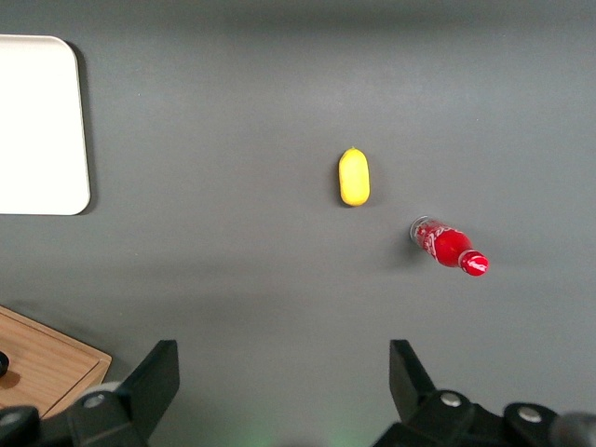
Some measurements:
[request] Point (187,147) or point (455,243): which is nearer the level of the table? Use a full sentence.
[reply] Of point (187,147) and point (455,243), point (187,147) is lower.
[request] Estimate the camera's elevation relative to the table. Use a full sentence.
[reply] The camera is 573 millimeters above the table.
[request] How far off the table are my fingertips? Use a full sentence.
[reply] The fingertips are 431 millimeters off the table.
